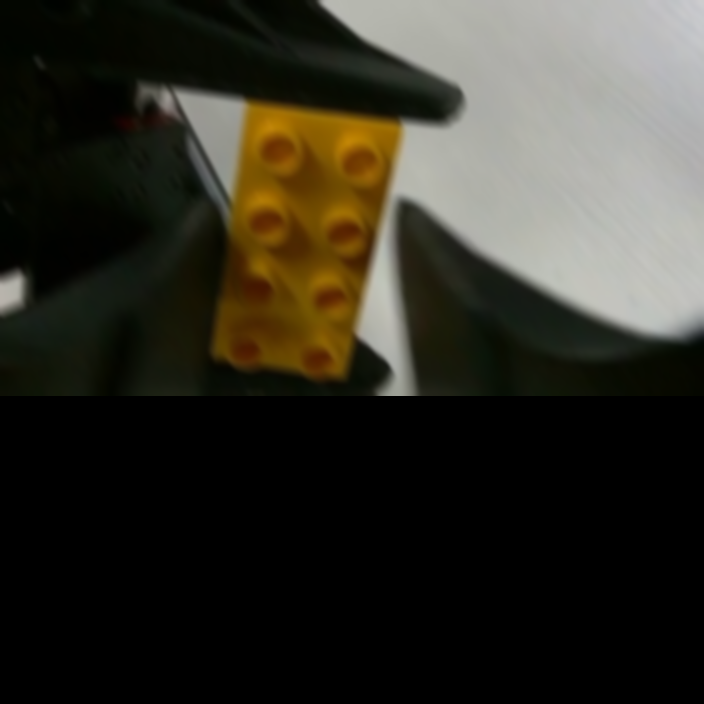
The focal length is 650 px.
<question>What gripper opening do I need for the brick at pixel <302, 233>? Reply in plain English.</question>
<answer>About 3.1 centimeters, judging by the image.</answer>
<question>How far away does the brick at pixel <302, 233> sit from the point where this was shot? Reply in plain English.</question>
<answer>It's 13.7 centimeters away.</answer>
